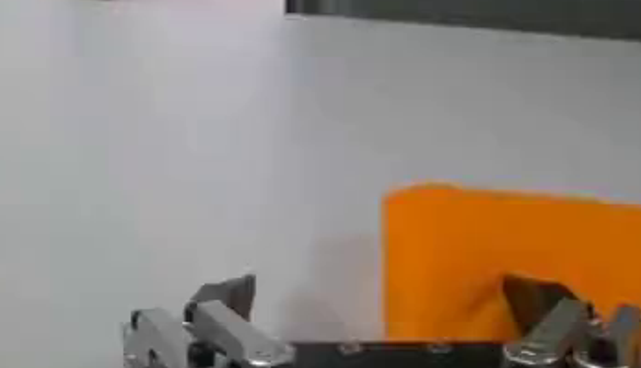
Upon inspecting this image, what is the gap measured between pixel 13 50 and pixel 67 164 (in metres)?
0.18

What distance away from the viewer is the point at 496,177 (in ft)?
1.15

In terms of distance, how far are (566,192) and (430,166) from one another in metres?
0.08

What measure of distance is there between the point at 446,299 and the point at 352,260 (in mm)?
56

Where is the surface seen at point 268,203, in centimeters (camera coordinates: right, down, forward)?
(-2.7, 1.0, 32.0)

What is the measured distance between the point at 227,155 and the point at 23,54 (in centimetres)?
21.9

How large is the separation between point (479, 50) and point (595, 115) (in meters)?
0.13

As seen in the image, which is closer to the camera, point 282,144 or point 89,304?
point 89,304

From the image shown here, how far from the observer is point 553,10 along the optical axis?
55.64 inches

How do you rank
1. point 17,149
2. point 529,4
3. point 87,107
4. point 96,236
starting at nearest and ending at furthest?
point 96,236
point 17,149
point 87,107
point 529,4

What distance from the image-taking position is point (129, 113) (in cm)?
39.4

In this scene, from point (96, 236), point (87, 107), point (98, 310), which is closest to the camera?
point (98, 310)

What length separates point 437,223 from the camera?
27.0 centimetres

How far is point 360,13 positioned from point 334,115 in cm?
113.3

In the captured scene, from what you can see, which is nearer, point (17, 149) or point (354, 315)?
point (354, 315)

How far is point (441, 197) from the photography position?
0.28 meters

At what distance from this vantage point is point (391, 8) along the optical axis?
1450 millimetres

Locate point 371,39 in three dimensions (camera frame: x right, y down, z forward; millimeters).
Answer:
(45, -128, 531)

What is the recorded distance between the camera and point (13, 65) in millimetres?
447

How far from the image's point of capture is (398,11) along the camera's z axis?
1455 mm

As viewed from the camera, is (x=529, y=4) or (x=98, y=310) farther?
(x=529, y=4)

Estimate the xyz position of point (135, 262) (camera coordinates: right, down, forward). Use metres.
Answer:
(-0.082, 0.035, 0.279)

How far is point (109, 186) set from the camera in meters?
0.33
